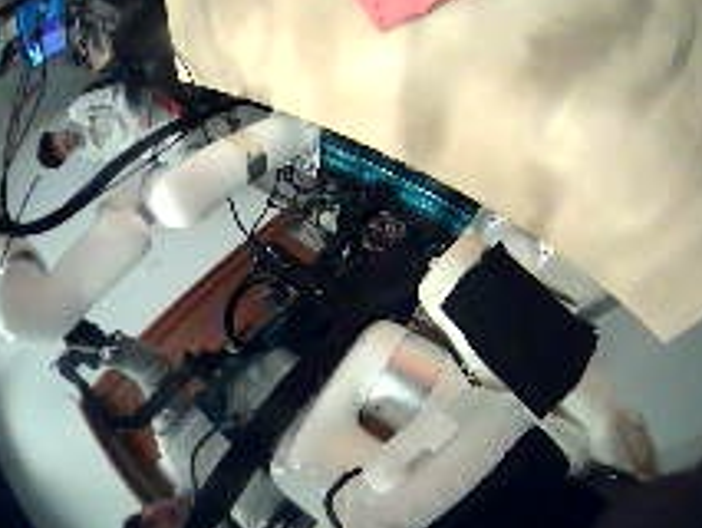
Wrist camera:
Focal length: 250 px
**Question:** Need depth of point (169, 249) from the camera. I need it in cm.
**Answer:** 151.4

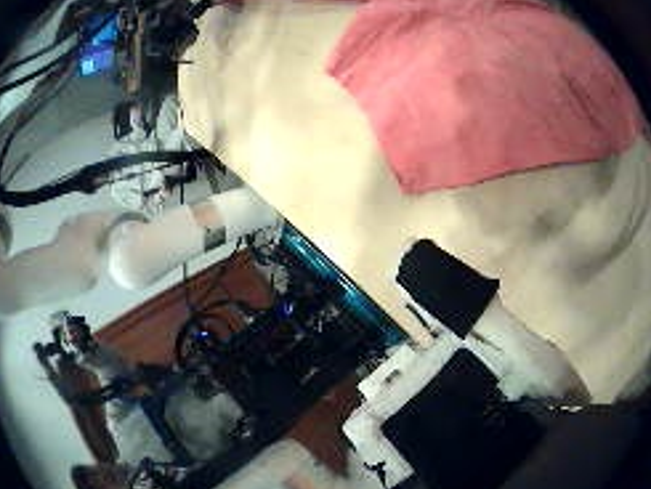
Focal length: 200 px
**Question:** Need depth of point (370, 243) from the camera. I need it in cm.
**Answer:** 23.9

